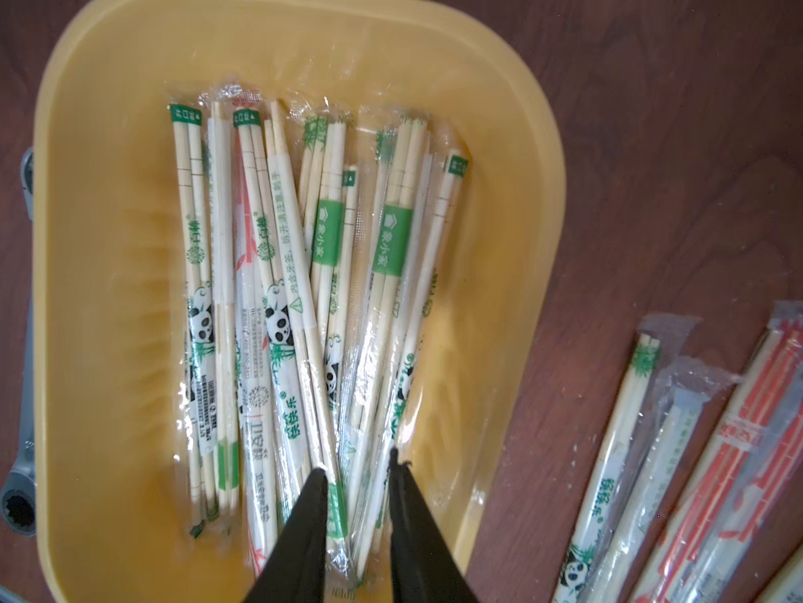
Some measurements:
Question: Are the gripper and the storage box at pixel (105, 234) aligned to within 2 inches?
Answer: No

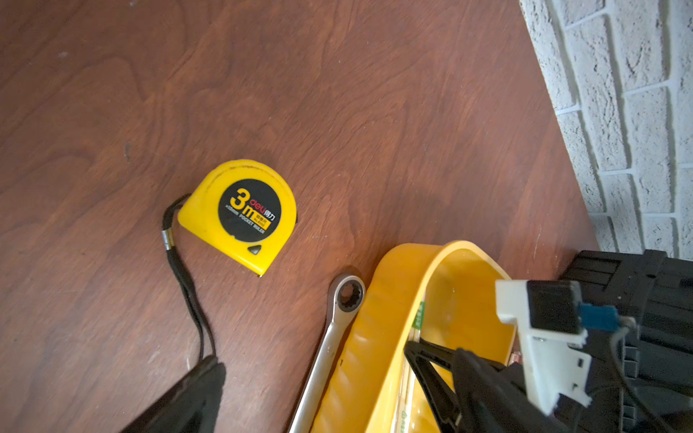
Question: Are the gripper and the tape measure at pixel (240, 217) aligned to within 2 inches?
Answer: No

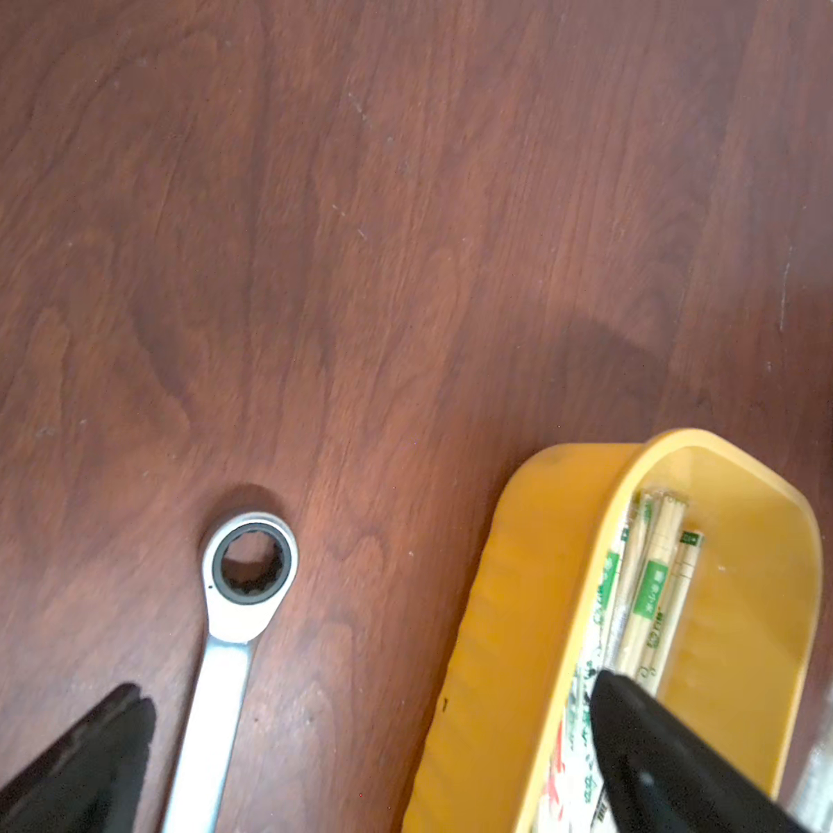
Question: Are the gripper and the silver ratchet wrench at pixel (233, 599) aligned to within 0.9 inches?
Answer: No

